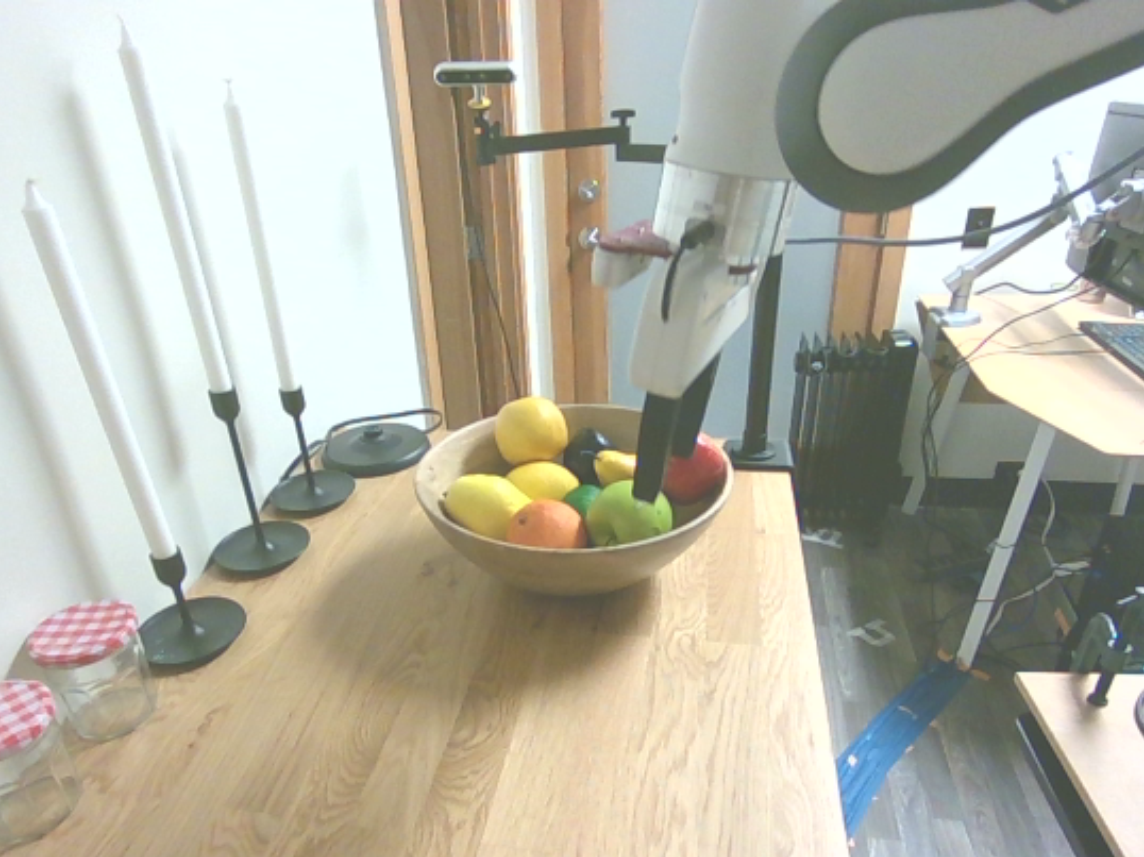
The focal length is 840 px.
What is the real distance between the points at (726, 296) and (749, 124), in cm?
11.7
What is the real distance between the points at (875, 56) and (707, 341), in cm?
19.9
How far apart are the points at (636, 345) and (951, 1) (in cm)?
22.4
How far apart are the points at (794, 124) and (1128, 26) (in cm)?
13.6
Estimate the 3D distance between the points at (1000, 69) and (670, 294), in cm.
18.5
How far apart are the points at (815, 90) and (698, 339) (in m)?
0.160
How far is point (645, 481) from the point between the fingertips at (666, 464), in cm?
4.9
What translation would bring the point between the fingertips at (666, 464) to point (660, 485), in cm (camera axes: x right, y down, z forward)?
-1.3, 1.8, -4.4
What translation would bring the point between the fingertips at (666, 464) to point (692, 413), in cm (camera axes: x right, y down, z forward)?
2.3, -4.1, 1.6
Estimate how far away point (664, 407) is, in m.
0.566
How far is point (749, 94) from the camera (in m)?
0.483
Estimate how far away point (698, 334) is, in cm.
52.2
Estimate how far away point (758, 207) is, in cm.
51.4
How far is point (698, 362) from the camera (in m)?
0.547
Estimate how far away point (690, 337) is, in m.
0.503
